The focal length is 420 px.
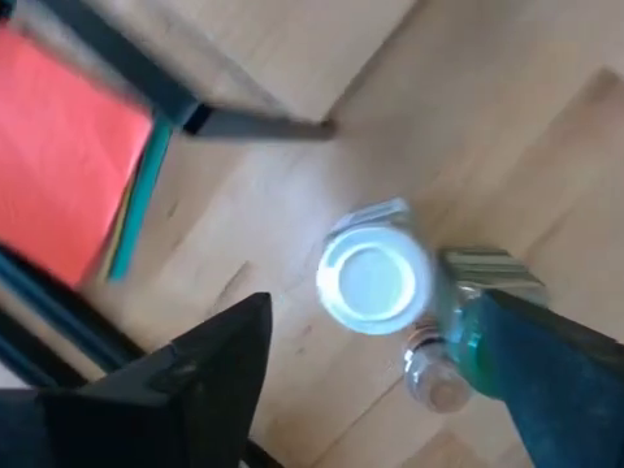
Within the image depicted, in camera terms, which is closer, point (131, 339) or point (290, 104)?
point (290, 104)

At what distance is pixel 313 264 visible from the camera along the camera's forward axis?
0.282 meters

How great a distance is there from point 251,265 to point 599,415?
0.804 ft

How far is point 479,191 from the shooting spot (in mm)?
253

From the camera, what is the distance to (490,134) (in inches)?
9.68

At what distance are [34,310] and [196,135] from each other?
0.286 m

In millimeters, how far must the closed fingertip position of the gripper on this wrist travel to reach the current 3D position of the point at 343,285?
61

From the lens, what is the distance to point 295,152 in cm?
27.1

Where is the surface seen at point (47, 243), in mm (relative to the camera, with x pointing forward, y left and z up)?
(294, 180, -7)

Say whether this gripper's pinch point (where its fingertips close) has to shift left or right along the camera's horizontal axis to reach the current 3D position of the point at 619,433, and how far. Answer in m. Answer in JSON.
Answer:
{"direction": "right", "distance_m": 0.029}

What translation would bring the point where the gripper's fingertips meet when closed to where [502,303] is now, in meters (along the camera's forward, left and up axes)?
(-0.016, -0.028, 0.004)

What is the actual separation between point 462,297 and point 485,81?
0.446 feet

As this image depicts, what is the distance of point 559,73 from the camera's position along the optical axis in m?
0.233

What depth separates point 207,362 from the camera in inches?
2.70

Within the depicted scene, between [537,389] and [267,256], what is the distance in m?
0.223

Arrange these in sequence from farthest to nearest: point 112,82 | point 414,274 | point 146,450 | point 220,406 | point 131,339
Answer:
1. point 131,339
2. point 112,82
3. point 414,274
4. point 220,406
5. point 146,450

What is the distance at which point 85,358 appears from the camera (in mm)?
316

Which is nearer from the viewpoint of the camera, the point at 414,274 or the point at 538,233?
the point at 414,274

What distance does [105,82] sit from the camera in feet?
0.902

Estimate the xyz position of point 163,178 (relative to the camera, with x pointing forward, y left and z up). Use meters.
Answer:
(0.292, 0.101, 0.038)

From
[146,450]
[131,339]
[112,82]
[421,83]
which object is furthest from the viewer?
[131,339]

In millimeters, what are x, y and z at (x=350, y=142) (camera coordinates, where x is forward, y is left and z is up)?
(263, -24, 57)

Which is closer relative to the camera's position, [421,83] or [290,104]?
[290,104]

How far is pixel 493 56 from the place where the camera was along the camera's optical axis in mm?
238

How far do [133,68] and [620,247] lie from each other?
0.900 feet

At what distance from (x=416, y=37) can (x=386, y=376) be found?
21.8cm

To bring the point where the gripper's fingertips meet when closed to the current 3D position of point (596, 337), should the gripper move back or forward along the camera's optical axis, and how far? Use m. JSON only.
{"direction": "back", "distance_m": 0.037}
